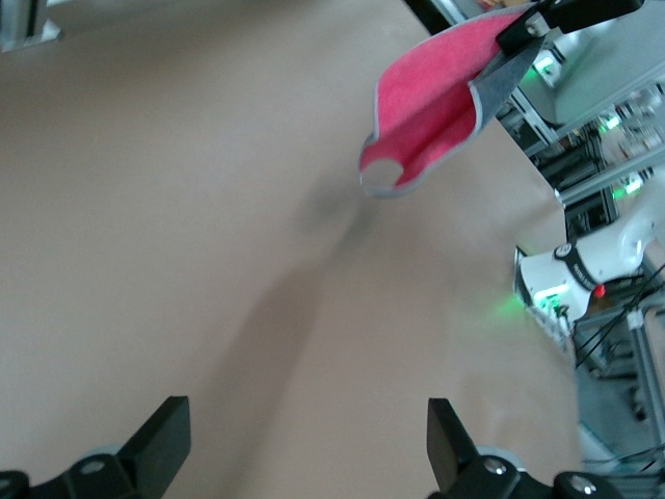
Input: From this vantage point, how far off is the point at 288,435, in cm? Just the number.
Output: 45.9
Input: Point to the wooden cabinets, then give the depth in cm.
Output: no wooden cabinets in view
Input: Point to the towel.
Output: 436,114
Input: I'd like to know which is nearer the camera: the point at 268,313 or the point at 106,236.
Output: point at 106,236
